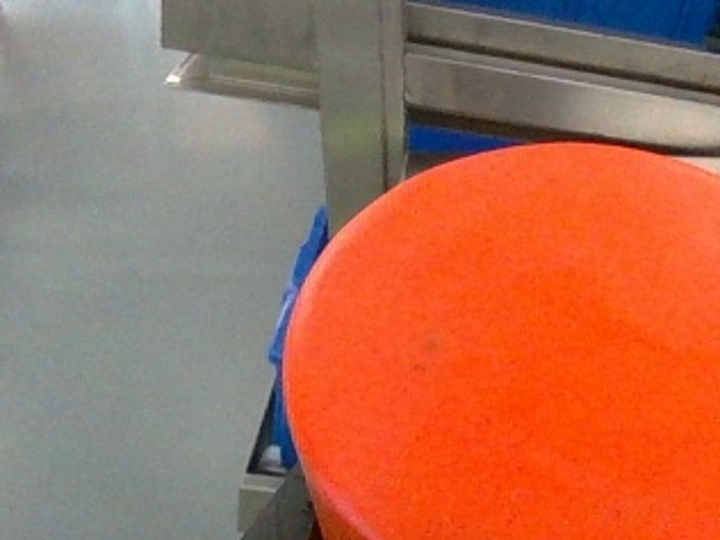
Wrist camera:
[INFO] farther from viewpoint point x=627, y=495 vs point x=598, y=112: point x=598, y=112
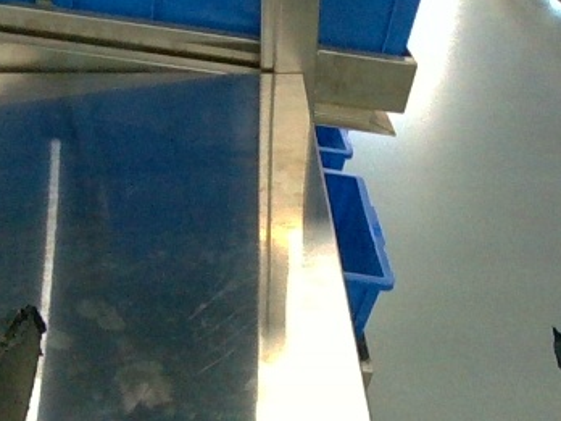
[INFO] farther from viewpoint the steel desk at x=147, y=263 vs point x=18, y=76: point x=18, y=76
